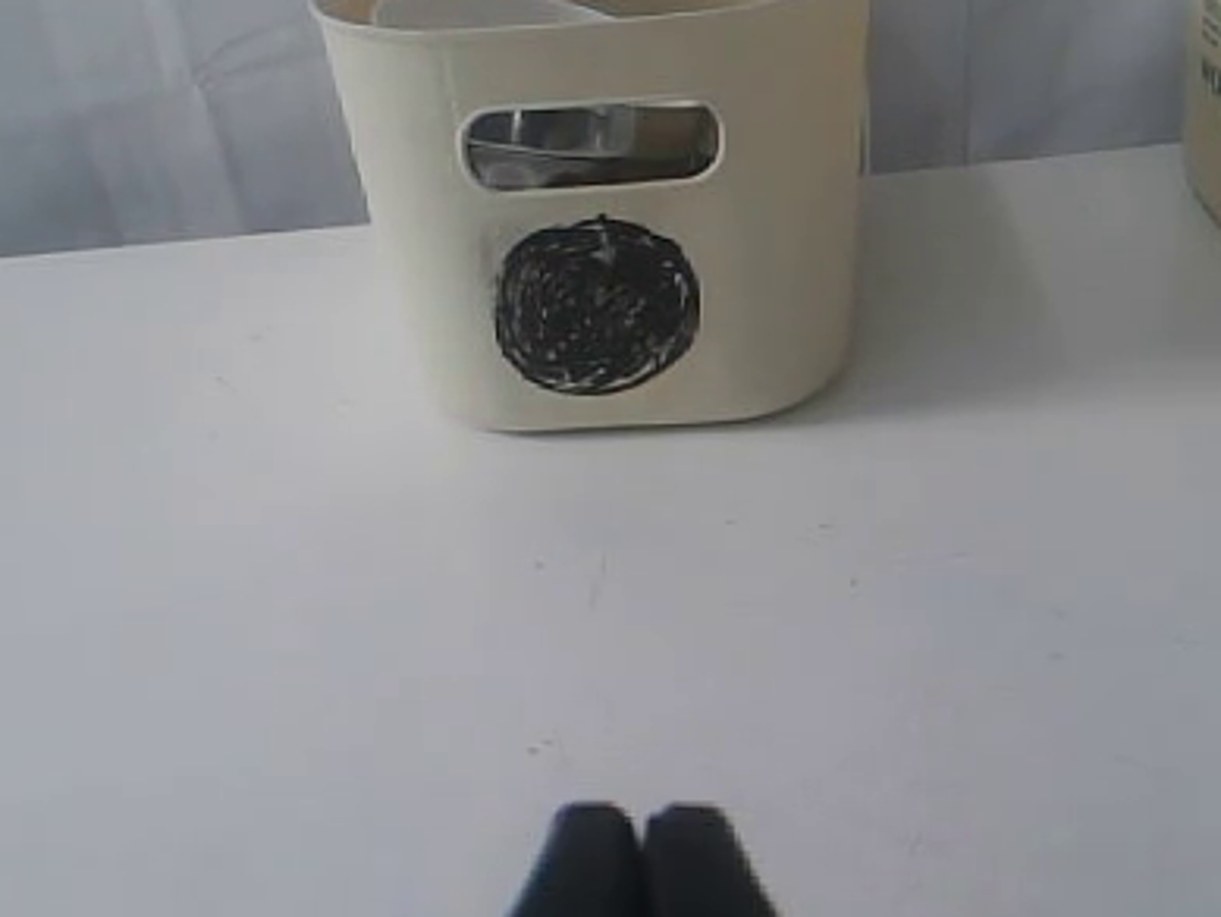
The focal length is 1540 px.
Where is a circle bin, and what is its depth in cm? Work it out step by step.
Pixel: (619, 290)
Edge pixels: (357, 159), (861, 123)
Apparent size = sqrt((861 - 357)^2 + (159 - 123)^2) = 505 px
Actual size: about 15.6 cm
Distance from the camera = focal length * actual size / apparent size = 1540 * 15.6 / 505 = 47.6 cm
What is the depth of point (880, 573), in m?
0.446
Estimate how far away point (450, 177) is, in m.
0.471
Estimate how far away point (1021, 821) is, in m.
0.357
